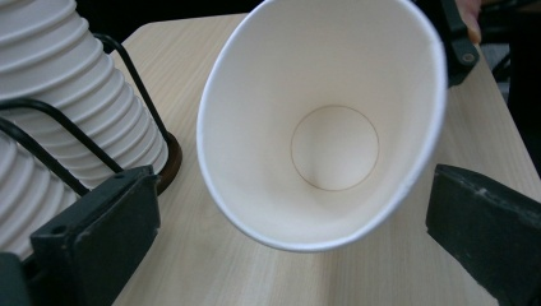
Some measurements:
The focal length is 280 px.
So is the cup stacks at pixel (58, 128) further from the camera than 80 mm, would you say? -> yes
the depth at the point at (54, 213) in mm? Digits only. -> 171
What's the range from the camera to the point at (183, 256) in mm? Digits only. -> 221
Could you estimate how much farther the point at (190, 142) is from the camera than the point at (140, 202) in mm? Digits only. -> 235
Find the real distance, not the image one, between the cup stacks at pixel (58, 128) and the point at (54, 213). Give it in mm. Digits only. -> 62
